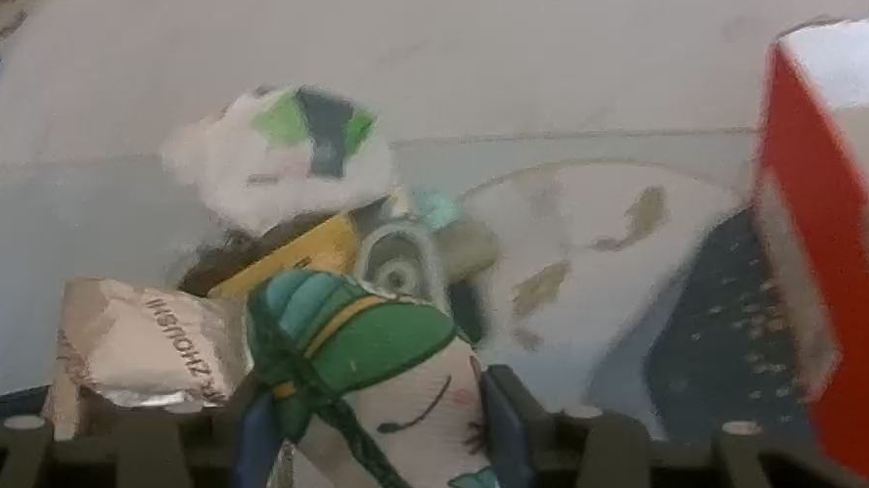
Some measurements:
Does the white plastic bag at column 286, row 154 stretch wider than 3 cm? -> Yes.
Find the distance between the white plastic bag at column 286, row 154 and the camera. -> 35.2 cm from the camera.
